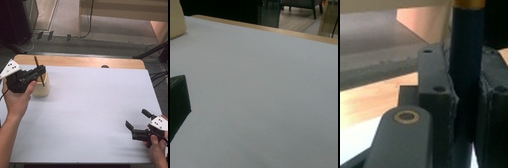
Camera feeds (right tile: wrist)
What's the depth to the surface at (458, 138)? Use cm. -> 9.7
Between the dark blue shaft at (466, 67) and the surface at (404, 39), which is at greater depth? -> surface at (404, 39)
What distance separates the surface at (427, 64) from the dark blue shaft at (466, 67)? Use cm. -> 1.3
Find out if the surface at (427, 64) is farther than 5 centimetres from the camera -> Yes.
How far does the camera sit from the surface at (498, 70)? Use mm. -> 92
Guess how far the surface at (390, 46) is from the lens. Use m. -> 2.125
